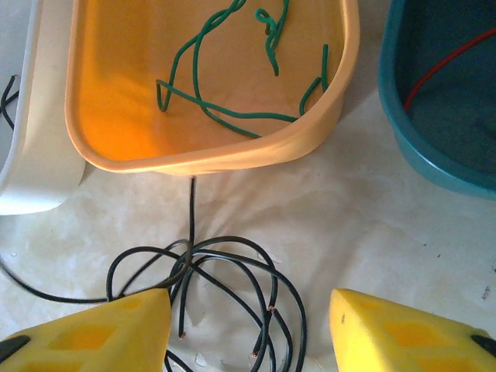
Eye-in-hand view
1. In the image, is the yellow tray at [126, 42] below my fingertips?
No.
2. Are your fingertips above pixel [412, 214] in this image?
No.
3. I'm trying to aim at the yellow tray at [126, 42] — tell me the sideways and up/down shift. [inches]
3.5 in to the left, 2.9 in up.
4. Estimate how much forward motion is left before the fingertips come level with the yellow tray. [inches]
Approximately 7.0 in.
